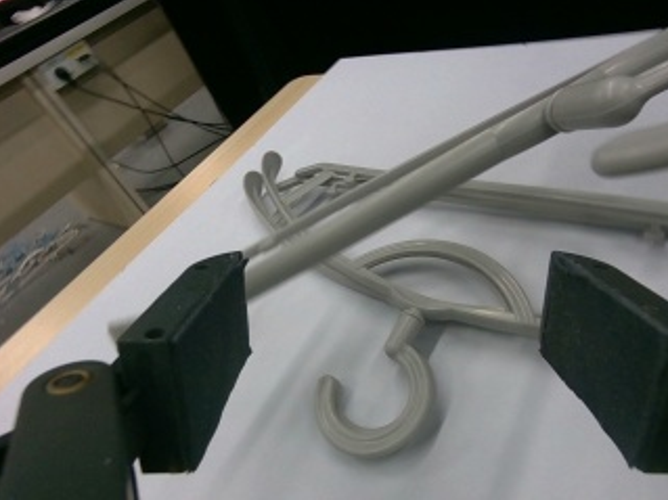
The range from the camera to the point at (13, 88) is 1.30 meters.
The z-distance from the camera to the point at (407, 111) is 0.45 meters.
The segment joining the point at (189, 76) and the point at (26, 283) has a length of 1.02 meters.
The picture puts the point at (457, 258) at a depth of 0.28 meters.
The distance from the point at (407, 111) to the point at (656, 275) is 0.28 meters.
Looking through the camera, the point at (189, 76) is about 1.67 meters away.
